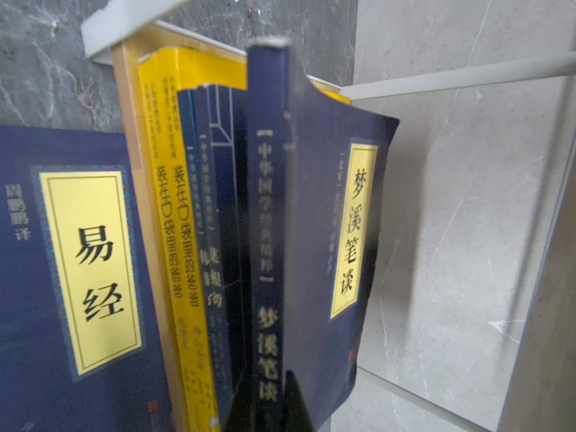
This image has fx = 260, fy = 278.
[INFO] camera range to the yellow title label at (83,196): 12 cm
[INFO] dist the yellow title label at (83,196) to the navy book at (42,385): 8 cm
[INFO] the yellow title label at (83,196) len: 9 cm
